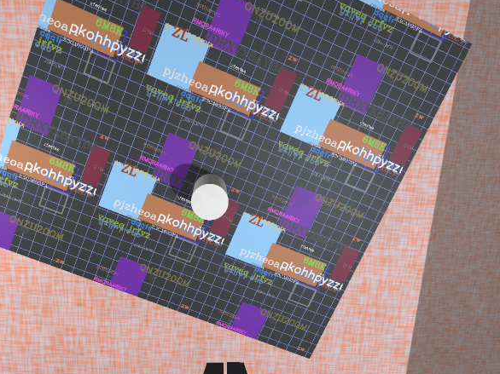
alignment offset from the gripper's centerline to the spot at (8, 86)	left by 8.9 in and up by 3.0 in
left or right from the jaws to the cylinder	left
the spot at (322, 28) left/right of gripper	right
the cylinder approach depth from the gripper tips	11.4 in
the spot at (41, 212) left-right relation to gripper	left
